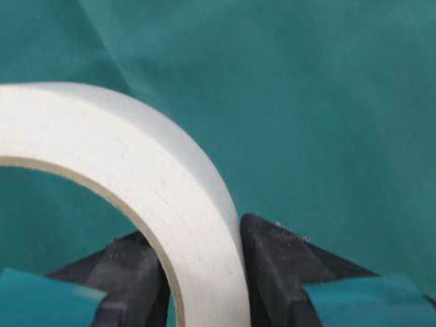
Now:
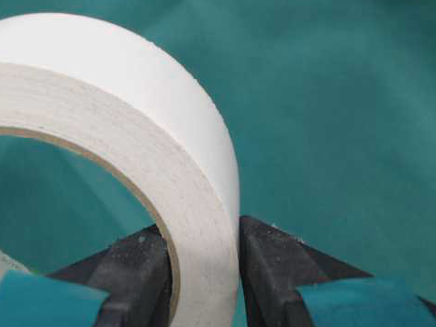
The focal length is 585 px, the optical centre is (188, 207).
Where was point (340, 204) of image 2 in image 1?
[400, 194]
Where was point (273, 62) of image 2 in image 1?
[356, 41]
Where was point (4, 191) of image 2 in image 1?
hidden
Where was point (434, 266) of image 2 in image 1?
out of view
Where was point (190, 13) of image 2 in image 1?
out of view
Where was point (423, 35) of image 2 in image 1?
out of view
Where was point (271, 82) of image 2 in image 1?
[350, 61]
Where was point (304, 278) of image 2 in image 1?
on the gripper
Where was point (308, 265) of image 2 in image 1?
on the gripper
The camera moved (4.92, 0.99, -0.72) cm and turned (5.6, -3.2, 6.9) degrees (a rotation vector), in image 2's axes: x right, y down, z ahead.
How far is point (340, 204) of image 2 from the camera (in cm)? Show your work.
Same point in image 1: (400, 194)
Lens distortion: small
With the camera's turn undone = (400, 194) rotated by (-5.6, 3.2, -6.9) degrees = (438, 223)
Parallax in x = 438 - 340 = 98 px
Pixels from centre = 438 - 188 = 250 px
Depth = (focal length * move right - pixels from centre * move ahead) / parallax = (585 * 4.92 - 250 * (-0.72)) / 98 = (2878.2 - (-180)) / 98 = 3058.2 / 98 = 31.2 cm
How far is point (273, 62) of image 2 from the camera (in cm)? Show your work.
Same point in image 1: (356, 41)
Lens distortion: small
With the camera's turn undone = (356, 41) rotated by (-5.6, 3.2, -6.9) degrees = (370, 78)
Parallax in x = 370 - 273 = 97 px
Pixels from centre = 370 - 188 = 182 px
Depth = (focal length * move right - pixels from centre * move ahead) / parallax = (585 * 4.92 - 182 * (-0.72)) / 97 = (2878.2 - (-131.04)) / 97 = 3009.24 / 97 = 31.0 cm
